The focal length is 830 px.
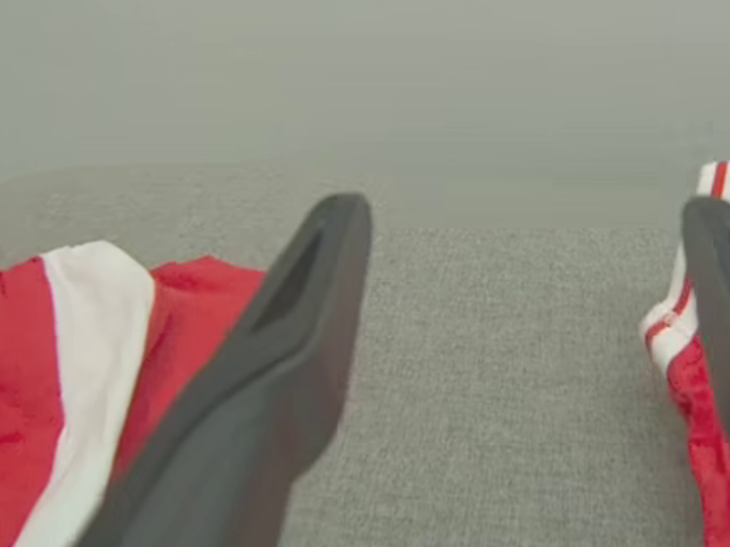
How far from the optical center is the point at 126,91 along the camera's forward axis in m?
0.79

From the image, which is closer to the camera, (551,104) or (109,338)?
(109,338)

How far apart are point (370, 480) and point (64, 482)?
79 mm

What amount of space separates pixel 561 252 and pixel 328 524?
0.16 m

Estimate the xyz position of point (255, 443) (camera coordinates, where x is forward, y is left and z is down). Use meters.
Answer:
(0.078, 0.009, 0.015)

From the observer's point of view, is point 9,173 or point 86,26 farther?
point 9,173

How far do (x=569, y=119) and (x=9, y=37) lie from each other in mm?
505

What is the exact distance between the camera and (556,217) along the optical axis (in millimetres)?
385

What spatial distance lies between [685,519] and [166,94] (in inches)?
25.69

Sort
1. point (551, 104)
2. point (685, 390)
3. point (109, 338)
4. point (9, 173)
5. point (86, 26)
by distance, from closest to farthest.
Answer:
1. point (685, 390)
2. point (109, 338)
3. point (551, 104)
4. point (86, 26)
5. point (9, 173)

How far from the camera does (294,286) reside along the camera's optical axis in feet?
0.31

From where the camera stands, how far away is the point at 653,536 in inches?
8.91

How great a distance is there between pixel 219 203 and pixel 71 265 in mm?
150

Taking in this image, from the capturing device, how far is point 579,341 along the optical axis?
0.30 meters

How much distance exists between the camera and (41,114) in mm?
829

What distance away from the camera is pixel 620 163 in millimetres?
683

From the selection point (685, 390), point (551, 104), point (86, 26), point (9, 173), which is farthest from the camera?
point (9, 173)

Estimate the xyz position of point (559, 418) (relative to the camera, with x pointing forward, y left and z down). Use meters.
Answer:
(0.266, -0.063, 0.047)

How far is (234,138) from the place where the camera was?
0.78 m

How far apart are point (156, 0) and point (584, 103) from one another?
374 mm

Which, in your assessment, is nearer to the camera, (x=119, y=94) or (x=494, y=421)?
(x=494, y=421)

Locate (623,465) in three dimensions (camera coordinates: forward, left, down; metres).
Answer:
(0.247, -0.078, 0.059)

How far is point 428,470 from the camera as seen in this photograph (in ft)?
0.84
